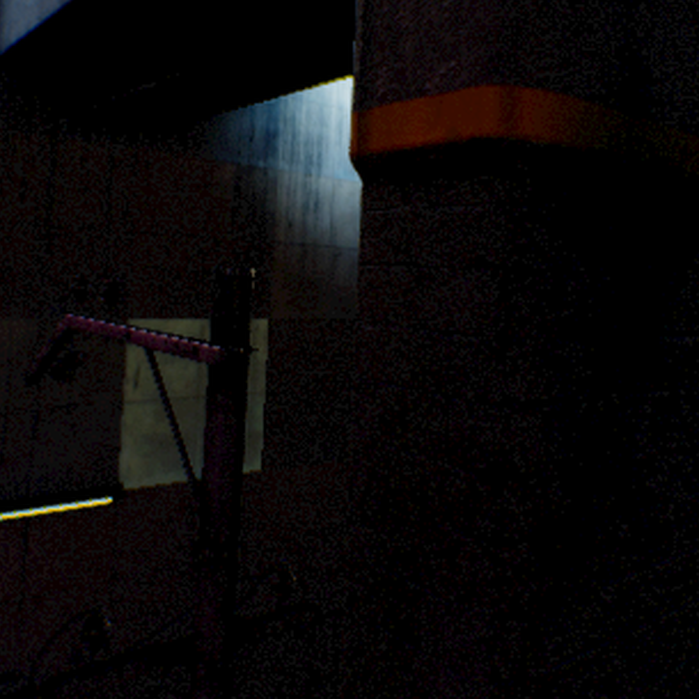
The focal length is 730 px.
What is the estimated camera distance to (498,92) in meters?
4.21

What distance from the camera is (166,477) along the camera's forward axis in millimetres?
13669

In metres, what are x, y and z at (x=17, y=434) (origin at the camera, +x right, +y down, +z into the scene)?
(-5.38, 1.30, 11.80)

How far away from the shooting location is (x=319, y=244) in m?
15.3

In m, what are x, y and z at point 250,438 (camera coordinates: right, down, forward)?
(-2.00, 1.65, 14.79)

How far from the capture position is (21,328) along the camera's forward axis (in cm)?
1159

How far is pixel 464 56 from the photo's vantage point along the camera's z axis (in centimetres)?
429

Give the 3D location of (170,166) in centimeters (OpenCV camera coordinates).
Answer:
(-330, -339, 1289)

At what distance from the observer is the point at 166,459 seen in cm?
1362

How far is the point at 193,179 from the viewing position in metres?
13.2

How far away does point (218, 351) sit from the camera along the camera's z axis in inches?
136

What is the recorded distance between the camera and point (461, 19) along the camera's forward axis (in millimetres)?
4287
